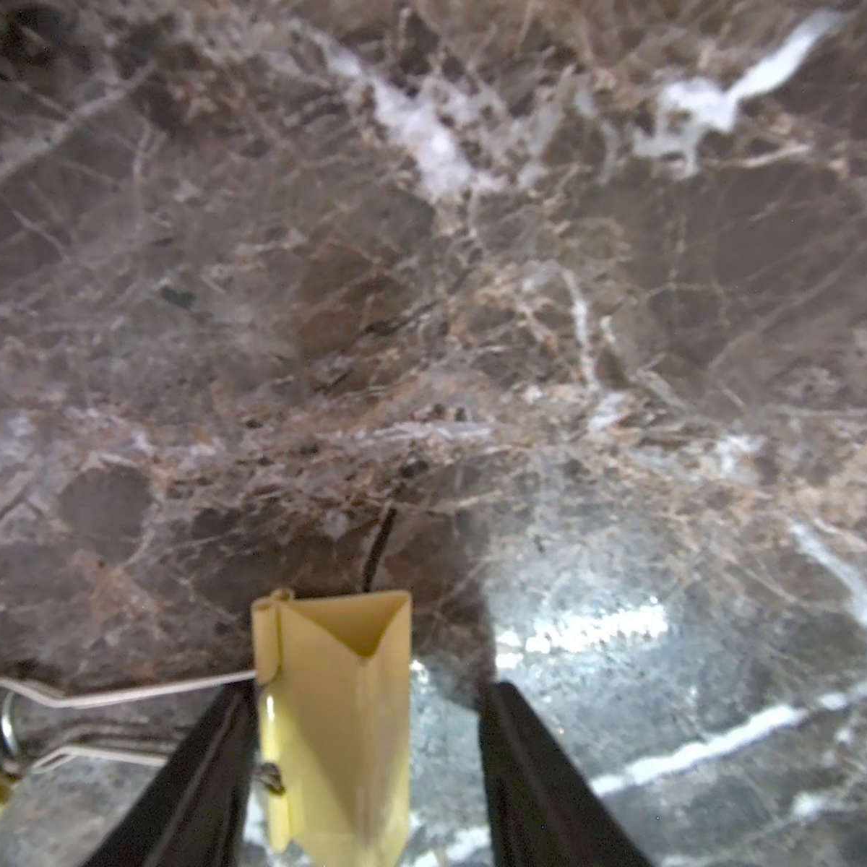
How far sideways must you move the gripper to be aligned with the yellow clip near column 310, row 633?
Something like 1.0 cm to the left.
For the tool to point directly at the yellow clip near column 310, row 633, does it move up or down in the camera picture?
In the picture, up.
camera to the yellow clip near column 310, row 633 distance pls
The yellow clip near column 310, row 633 sits about 8.2 cm away.
